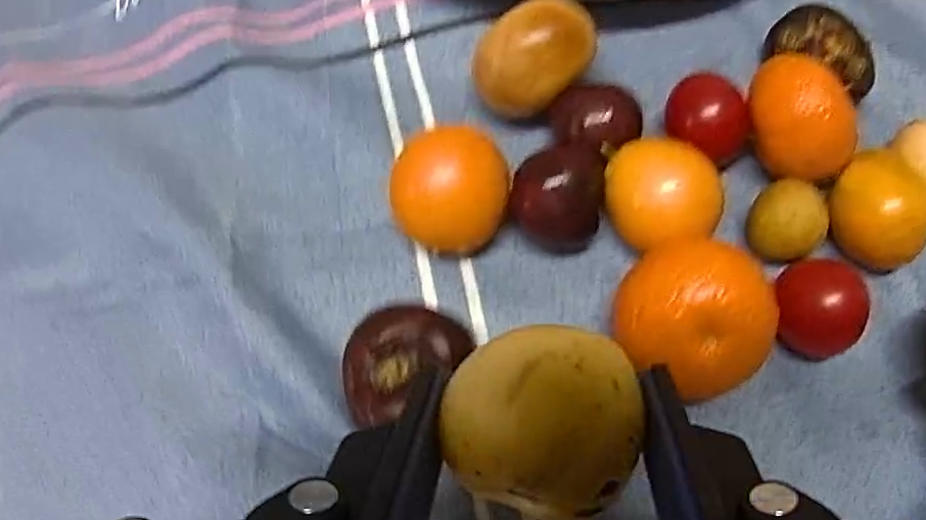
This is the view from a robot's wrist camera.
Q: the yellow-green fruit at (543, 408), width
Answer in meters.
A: roughly 0.035 meters
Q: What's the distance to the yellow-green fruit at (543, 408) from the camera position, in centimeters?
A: roughly 9.8 centimeters
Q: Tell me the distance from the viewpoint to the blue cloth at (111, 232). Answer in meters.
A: roughly 0.198 meters
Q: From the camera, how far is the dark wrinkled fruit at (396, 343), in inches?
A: roughly 6.6 inches
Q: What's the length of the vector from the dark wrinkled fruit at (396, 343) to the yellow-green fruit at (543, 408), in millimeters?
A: roughly 82 millimeters
